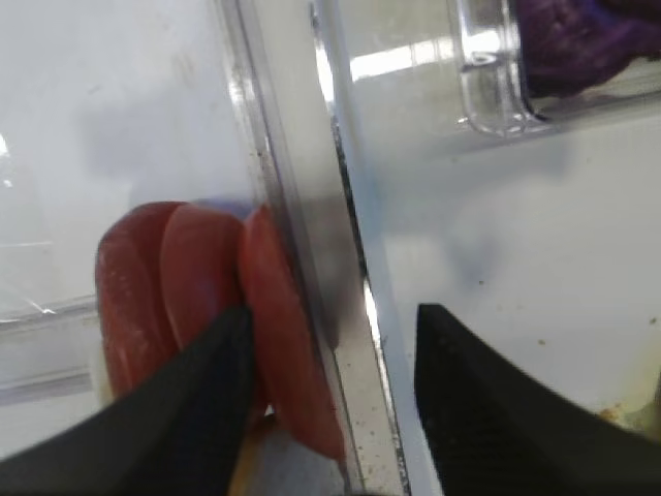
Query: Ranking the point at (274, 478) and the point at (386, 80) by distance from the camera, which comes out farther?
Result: The point at (386, 80)
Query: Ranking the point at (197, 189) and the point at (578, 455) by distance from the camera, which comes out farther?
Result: The point at (197, 189)
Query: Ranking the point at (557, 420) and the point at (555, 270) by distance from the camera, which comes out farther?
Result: The point at (555, 270)
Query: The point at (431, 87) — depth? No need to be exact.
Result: 18 centimeters
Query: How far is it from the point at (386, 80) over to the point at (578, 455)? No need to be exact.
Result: 15 centimeters
